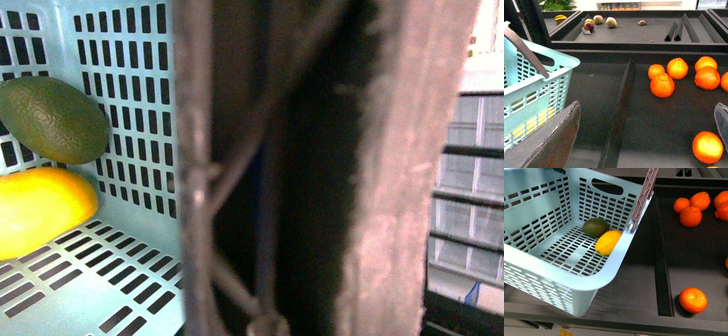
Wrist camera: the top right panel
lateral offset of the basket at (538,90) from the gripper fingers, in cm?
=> left by 19.8
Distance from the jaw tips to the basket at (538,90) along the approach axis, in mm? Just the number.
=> 186
